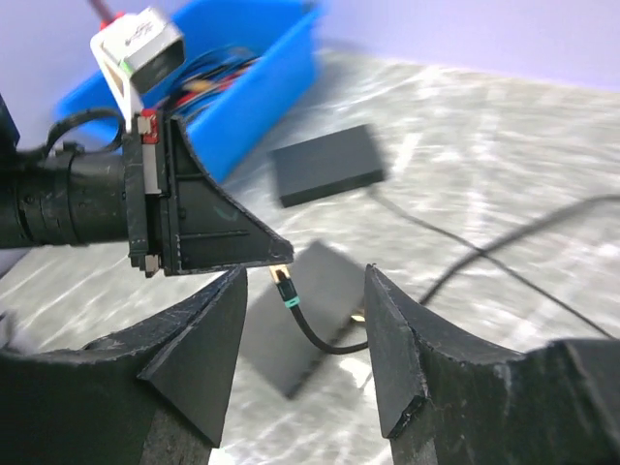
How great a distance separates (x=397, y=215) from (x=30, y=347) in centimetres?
51.8

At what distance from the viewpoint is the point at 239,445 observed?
37.7cm

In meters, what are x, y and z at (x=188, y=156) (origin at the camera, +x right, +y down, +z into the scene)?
(-0.082, -0.047, 0.242)

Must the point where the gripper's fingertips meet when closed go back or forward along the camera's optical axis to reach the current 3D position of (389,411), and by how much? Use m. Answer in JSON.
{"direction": "back", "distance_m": 0.053}

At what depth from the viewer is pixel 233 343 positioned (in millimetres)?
129

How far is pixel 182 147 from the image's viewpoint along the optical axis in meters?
0.238

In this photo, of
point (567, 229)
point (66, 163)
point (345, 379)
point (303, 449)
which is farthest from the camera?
point (567, 229)

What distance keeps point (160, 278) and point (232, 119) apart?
0.803ft

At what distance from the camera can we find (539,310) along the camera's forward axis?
387 mm

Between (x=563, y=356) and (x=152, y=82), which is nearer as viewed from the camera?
(x=563, y=356)

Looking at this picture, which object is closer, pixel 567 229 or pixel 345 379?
pixel 345 379

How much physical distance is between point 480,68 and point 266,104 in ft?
1.170

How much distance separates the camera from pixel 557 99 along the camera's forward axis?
0.550m

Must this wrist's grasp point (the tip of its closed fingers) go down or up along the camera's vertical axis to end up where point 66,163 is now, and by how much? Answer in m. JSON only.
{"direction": "up", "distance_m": 0.058}

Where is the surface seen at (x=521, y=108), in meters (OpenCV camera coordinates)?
(0.299, -0.178, 0.554)

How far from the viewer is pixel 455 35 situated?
0.606m

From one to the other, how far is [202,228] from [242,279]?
12.0cm

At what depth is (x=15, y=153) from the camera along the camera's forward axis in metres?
0.206

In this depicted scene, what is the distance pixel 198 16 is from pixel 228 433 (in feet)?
2.411

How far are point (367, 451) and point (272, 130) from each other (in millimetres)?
500

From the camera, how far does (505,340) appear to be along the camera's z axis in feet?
1.241

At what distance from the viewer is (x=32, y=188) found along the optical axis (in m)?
0.212

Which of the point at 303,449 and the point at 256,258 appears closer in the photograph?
the point at 256,258

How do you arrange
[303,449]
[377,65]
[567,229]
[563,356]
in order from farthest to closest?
[377,65]
[567,229]
[303,449]
[563,356]

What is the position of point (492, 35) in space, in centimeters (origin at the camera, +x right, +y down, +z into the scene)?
(26.6, -29.7, 57.4)

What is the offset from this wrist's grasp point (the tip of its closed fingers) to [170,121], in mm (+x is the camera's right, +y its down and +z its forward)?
(-84, -84, 81)

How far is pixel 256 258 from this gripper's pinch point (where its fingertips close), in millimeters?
119
